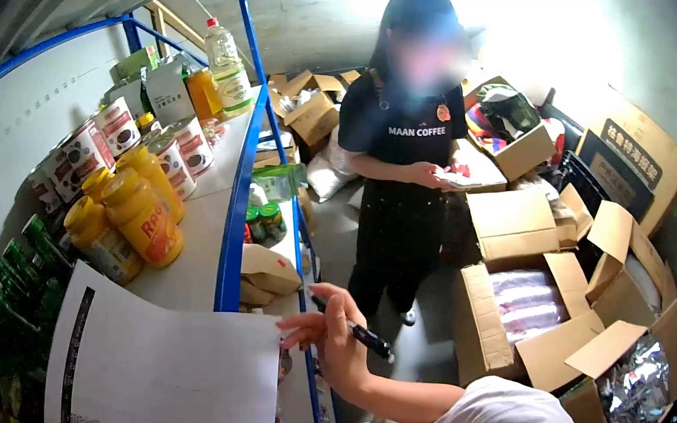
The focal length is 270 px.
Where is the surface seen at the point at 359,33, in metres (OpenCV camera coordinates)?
(0.166, -1.491, 1.907)

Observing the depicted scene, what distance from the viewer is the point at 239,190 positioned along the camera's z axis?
1.524ft

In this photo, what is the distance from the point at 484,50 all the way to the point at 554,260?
165.2cm

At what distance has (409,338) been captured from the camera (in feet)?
4.546

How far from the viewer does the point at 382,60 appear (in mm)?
661

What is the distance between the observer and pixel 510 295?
911 mm

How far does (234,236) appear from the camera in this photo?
15.80 inches

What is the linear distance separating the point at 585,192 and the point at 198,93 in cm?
183.5

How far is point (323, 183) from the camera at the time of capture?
2248mm

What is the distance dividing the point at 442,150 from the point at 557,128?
3.942 ft

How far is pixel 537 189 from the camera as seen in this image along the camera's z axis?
1.125 m

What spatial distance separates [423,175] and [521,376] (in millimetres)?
688

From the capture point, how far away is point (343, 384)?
0.238 m

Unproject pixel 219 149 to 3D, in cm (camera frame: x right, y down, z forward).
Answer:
(-28.3, -15.1, 59.3)

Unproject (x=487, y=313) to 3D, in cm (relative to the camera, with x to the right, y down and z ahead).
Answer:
(52.5, 34.8, 79.6)

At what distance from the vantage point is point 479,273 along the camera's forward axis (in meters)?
0.946

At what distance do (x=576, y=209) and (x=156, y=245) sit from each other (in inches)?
68.30

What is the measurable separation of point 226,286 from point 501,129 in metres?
1.649
